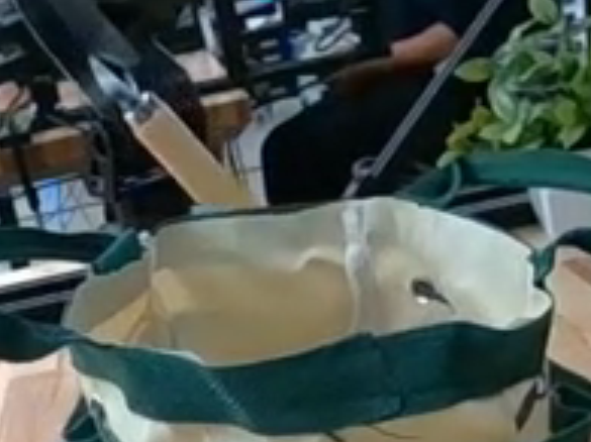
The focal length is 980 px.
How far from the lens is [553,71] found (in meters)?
0.72

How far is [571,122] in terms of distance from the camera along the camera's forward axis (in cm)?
70.5

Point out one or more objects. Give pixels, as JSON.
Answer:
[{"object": "trowel", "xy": [177, 152]}]

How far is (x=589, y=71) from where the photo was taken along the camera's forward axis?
70.9 centimetres

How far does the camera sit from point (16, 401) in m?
0.65
